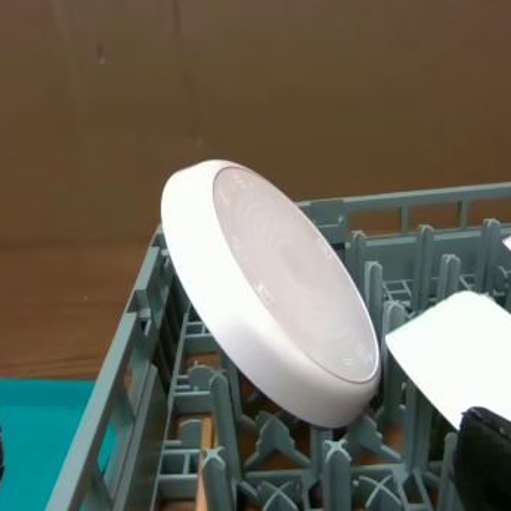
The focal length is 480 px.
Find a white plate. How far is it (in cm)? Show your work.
Position in the image: (265, 278)
Endpoints: (187, 169), (357, 414)
Size in pixels = √((357 − 187)² + (414 − 169)²) = 298 px
Real size ≈ 16.3 cm
Distance = focal length × real size ÷ size in pixels = 480 × 16.3 ÷ 298 = 26.3 cm
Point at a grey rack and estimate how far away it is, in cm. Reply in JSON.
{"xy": [412, 266], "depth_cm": 43.9}
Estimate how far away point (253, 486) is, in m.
0.279
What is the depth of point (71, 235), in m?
0.681
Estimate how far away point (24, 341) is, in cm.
47.2
